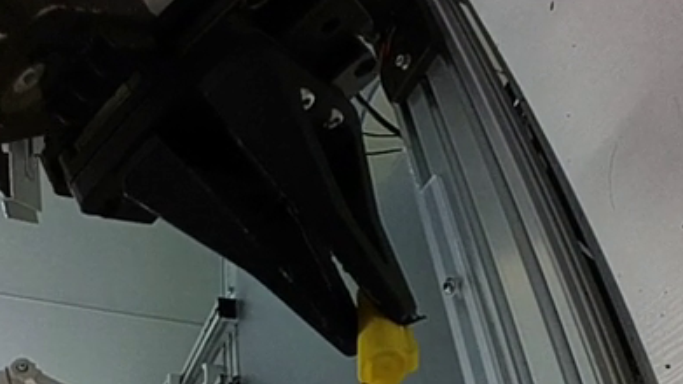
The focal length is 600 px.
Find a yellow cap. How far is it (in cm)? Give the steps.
Position in the image: (388, 344)
Endpoints: (358, 342), (416, 342)
Size in pixels = 416 - 358 = 58 px
True size: about 1.4 cm
Depth = focal length * true size / size in pixels = 600 * 1.4 / 58 = 14.5 cm
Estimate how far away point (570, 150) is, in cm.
31.3
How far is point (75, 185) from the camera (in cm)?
15.3
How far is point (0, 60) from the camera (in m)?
0.07
